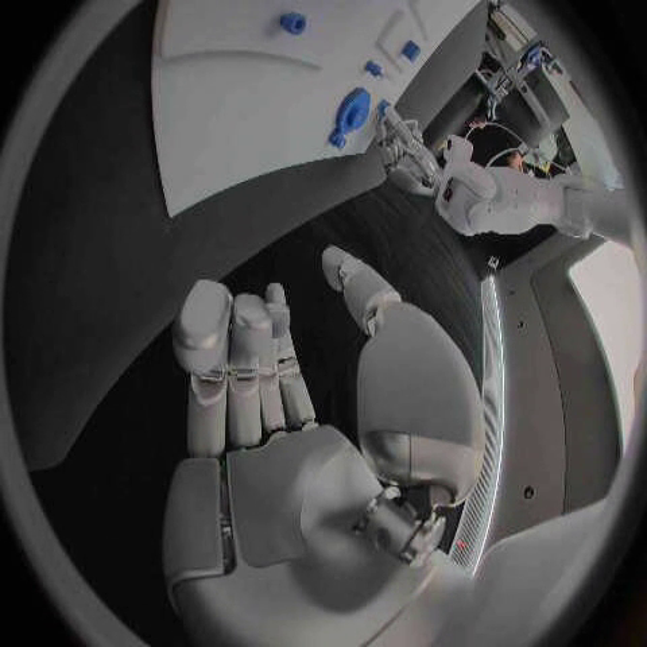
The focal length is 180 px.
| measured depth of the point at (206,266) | 237 millimeters. |
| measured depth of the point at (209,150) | 110 millimeters. |
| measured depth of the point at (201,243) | 194 millimeters. |
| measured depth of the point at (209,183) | 137 millimeters. |
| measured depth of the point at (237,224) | 231 millimeters. |
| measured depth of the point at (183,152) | 93 millimeters. |
